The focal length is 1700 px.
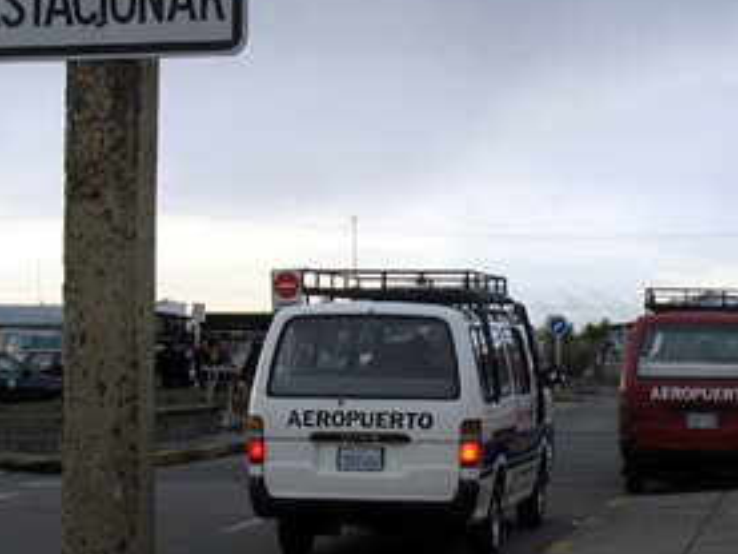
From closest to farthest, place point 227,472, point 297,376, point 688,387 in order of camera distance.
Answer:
point 297,376 → point 688,387 → point 227,472

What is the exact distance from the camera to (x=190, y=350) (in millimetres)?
49970

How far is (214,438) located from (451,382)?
16307 mm

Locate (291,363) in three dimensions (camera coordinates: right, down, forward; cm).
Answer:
(-59, 68, 1342)

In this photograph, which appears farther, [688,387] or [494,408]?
[688,387]

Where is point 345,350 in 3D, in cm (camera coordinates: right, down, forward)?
(-18, 57, 1342)

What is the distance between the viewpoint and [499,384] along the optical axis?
45.9 ft

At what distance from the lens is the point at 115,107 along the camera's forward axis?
11.0 ft

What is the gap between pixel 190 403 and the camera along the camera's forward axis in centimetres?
3161

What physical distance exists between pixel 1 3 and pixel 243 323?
4811cm

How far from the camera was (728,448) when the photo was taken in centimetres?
1905

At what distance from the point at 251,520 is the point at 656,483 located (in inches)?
278

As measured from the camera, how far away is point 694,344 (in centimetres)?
1949

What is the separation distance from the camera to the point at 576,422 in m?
40.2

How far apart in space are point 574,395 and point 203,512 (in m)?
47.9

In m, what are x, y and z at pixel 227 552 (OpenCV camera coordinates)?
(-1.16, 2.29, 14.35)

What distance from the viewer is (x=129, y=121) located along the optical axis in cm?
336

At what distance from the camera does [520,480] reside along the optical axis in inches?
590

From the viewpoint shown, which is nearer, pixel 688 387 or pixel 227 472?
pixel 688 387

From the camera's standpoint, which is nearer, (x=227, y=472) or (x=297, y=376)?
(x=297, y=376)

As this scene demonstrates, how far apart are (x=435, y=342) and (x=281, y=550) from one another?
7.66 feet

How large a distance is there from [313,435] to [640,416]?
280 inches

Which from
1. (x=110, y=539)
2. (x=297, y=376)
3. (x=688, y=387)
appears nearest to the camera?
(x=110, y=539)
